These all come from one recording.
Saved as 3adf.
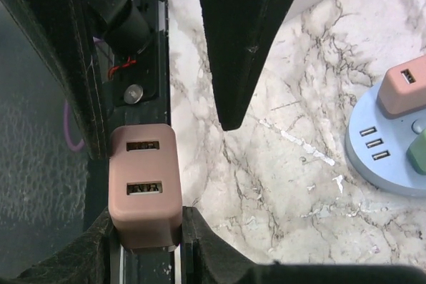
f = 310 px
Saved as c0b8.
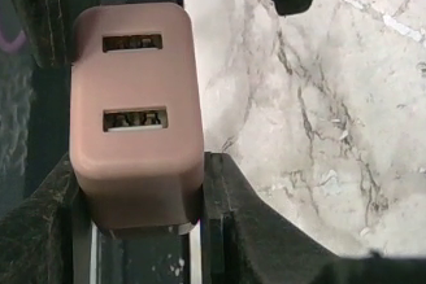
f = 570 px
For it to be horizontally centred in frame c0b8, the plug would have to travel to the right.
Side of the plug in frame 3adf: left.
